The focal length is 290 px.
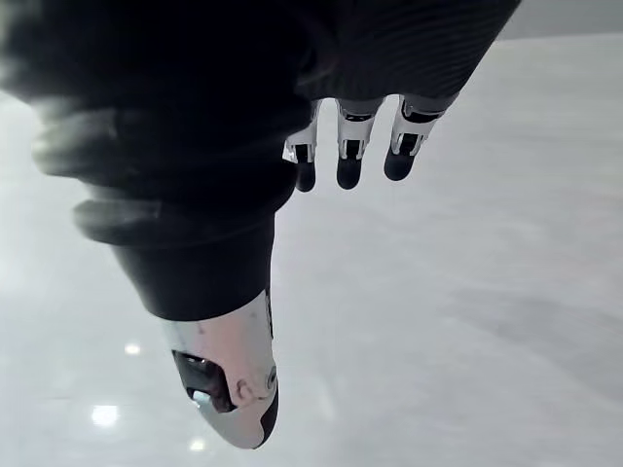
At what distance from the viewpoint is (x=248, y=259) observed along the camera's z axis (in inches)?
2.40

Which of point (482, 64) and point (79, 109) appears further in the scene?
point (482, 64)

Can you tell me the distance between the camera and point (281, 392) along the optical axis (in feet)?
0.63

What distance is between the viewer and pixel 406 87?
0.229ft

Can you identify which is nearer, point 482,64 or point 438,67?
point 438,67

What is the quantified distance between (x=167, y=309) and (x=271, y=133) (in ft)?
0.14

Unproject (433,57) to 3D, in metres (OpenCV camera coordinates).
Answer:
(0.027, -0.039, 0.061)

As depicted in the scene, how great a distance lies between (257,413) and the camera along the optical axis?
0.273 ft

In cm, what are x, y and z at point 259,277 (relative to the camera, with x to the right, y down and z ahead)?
(-1.0, 0.7, 6.5)

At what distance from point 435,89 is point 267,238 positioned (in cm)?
5.6

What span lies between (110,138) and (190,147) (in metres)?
0.01

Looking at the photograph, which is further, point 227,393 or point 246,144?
point 227,393

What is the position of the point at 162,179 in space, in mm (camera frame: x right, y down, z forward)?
(-22, -10, 46)

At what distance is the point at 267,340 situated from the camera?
0.08m

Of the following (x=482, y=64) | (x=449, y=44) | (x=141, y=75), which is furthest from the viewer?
(x=482, y=64)

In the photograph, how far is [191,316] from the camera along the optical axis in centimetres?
6.2

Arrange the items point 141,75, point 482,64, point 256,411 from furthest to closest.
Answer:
point 482,64 → point 256,411 → point 141,75

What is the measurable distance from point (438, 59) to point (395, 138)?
10.1 centimetres

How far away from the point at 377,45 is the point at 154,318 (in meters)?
0.25

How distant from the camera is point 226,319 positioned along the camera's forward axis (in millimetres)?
65

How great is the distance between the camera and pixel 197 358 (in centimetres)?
6.9

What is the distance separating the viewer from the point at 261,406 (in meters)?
0.08
